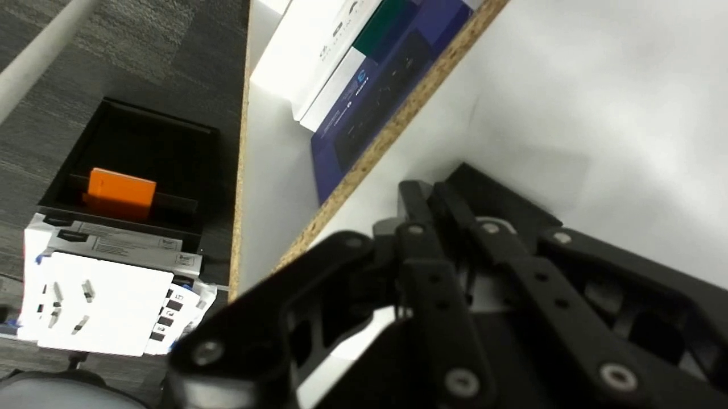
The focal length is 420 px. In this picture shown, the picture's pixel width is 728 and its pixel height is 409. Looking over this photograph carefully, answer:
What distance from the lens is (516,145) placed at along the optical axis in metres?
0.17

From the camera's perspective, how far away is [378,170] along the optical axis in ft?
0.55

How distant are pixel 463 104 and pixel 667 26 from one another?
0.07 metres

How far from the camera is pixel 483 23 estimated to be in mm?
147

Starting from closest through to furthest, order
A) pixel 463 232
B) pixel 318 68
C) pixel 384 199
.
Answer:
pixel 463 232 < pixel 384 199 < pixel 318 68

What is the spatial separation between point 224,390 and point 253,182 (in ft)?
0.77

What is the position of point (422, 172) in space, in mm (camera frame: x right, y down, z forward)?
(23, -14, 170)

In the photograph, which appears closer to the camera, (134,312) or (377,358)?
(377,358)

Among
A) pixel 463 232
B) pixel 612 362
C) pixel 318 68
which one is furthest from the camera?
pixel 318 68

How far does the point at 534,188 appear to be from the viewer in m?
0.18

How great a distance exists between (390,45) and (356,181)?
231 millimetres

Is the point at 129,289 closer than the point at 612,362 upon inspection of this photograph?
No

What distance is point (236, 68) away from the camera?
3.476ft

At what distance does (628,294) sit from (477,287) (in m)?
0.04

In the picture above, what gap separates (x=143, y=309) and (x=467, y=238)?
2.878 ft

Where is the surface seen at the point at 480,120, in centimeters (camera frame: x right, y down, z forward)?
(4.5, -3.3, 16.2)

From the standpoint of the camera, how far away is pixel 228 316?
0.09 meters

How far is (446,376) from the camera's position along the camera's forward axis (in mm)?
69

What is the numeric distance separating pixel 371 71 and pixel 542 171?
0.761 ft

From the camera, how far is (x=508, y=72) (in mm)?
153

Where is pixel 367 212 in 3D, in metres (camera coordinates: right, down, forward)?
(0.001, 0.002, 0.178)

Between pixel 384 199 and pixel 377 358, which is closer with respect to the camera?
pixel 377 358

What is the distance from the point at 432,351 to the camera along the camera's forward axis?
0.07m
